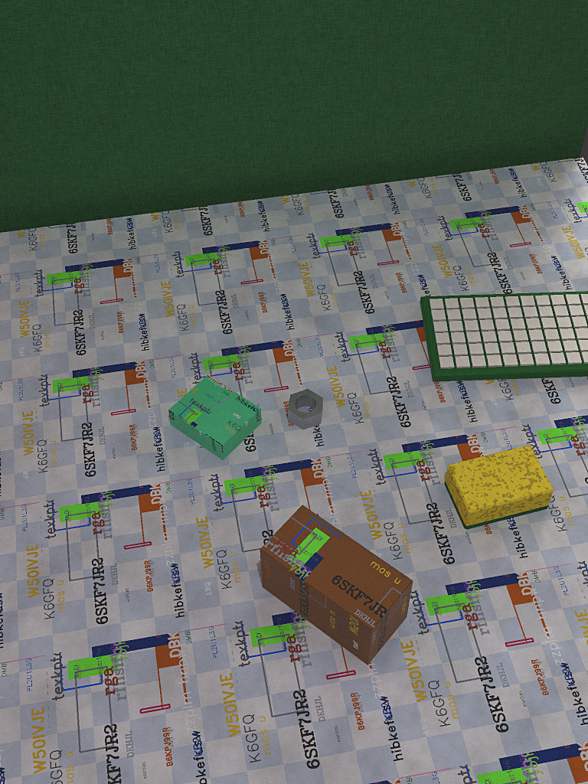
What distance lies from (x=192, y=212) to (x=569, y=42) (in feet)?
1.802

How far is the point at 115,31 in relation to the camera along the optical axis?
1.235 meters

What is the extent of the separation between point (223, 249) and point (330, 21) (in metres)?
0.318

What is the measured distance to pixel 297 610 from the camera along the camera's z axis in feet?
3.424

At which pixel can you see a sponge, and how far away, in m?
(498,487), 1.098 m

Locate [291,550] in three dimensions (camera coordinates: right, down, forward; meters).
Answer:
(-0.003, 0.154, 1.004)

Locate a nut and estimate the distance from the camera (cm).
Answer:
(305,401), 120.6 cm

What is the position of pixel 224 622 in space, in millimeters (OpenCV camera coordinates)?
(-70, 232, 1043)

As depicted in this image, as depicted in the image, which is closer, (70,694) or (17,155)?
(70,694)

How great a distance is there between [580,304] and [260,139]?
0.476 m

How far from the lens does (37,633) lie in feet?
3.403

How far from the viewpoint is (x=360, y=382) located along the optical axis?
4.053 ft

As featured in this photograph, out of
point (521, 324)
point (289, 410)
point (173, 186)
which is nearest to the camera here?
point (289, 410)

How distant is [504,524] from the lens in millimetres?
1112

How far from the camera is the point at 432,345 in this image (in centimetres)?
125.2

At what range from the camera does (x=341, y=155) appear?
56.88 inches

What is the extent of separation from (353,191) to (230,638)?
685mm

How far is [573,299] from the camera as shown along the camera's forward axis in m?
1.294

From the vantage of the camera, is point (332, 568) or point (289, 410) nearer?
point (332, 568)
